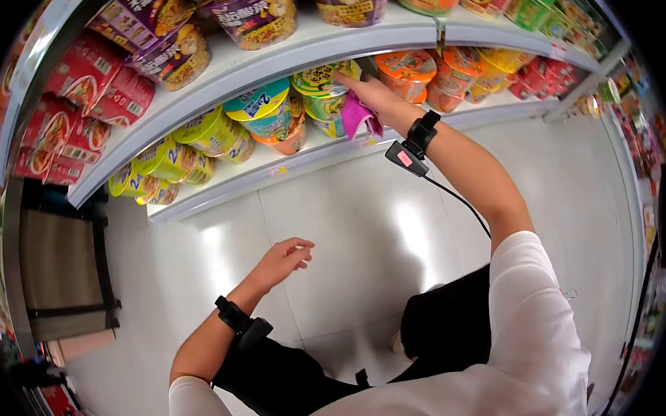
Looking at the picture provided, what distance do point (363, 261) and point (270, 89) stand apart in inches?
22.54

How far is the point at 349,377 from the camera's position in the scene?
603 mm

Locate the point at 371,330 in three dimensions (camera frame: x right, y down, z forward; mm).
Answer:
(127, 394, 662)

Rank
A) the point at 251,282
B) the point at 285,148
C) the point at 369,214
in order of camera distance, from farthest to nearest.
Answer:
the point at 369,214 > the point at 285,148 > the point at 251,282

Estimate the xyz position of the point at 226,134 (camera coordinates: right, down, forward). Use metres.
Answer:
(-0.233, -0.164, 0.455)

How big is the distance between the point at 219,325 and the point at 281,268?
0.480ft

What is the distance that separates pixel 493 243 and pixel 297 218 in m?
0.598

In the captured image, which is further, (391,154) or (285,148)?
(285,148)

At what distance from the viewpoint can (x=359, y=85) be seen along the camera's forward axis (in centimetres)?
34.7

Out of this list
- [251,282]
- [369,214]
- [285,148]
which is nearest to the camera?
[251,282]

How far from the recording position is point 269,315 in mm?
700

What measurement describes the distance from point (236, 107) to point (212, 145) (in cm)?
10.8

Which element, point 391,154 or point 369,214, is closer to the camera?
point 391,154

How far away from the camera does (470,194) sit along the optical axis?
11.43 inches

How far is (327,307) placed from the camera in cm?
69.2

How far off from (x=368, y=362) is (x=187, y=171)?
2.555 feet

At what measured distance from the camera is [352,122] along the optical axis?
14.74 inches

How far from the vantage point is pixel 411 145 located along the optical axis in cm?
33.4

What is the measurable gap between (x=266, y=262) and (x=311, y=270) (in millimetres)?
357

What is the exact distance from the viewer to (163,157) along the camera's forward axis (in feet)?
1.278

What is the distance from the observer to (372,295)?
27.42 inches

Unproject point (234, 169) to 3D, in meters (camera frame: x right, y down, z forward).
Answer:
(-0.273, -0.108, 0.598)
